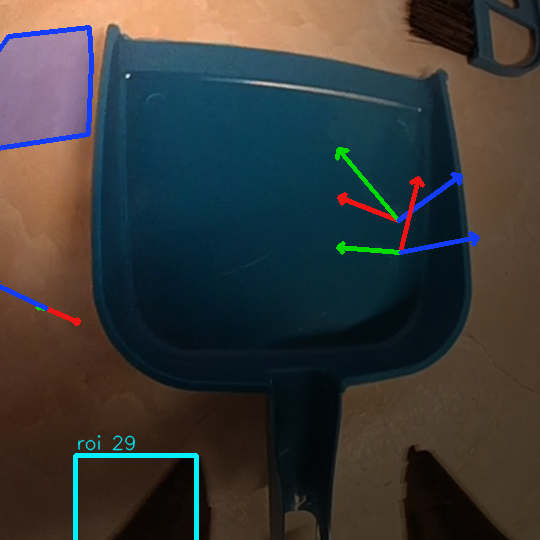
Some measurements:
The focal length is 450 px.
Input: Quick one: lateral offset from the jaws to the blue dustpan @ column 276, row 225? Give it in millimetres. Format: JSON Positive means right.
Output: {"right_mm": -9}
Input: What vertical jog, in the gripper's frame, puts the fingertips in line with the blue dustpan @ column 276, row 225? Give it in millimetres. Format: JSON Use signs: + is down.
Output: {"down_mm": -30}
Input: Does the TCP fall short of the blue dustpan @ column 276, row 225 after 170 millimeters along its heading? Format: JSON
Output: {"estimate": false}
